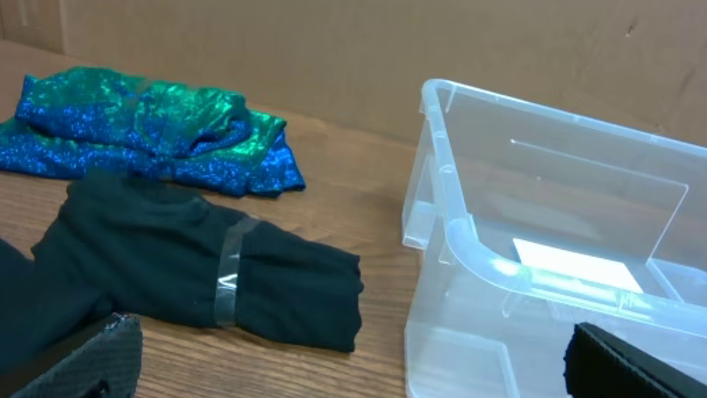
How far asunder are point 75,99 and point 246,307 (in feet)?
0.88

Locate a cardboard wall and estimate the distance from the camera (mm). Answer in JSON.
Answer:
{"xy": [322, 7], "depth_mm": 546}

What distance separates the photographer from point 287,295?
0.962ft

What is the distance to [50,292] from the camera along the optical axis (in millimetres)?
267

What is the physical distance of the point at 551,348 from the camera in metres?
0.21

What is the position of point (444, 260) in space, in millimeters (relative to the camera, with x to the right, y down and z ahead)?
(43, 29, 212)

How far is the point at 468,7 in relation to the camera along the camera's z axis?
0.53 metres

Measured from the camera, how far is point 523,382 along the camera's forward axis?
0.23 metres

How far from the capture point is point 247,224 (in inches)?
12.68

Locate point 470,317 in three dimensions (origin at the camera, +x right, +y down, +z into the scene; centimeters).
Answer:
(5.6, 5.7, 21.4)

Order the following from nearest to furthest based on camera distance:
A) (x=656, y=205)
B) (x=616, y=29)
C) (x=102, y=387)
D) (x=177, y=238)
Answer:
(x=102, y=387) → (x=177, y=238) → (x=656, y=205) → (x=616, y=29)

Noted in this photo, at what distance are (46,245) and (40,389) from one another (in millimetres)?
271

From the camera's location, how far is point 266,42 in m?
0.57

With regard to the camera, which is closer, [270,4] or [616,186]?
[616,186]

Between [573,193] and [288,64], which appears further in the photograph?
[288,64]

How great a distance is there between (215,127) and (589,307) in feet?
1.21

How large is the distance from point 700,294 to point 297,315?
1.389 feet

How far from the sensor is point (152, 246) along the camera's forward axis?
0.944 ft
